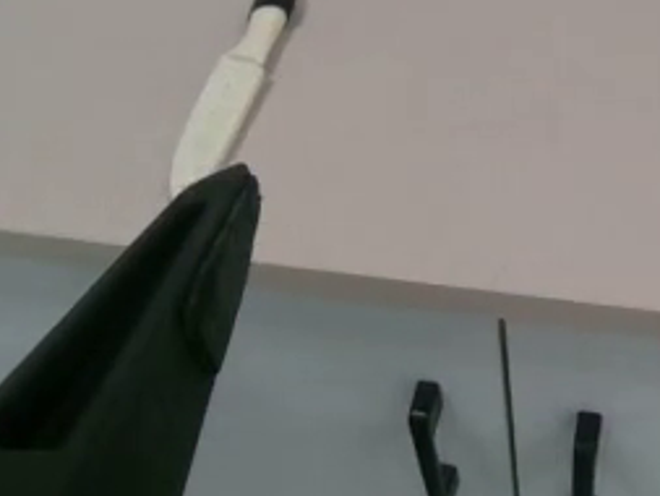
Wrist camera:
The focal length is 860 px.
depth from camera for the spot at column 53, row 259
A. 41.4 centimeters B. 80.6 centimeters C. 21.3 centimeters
A
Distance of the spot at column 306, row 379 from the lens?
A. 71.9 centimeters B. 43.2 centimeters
B
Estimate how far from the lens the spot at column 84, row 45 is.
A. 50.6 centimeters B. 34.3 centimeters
A
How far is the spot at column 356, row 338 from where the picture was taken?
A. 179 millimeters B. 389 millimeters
B
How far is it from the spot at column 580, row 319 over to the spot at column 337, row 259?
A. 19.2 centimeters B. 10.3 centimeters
B
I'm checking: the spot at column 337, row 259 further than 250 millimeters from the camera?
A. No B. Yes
B
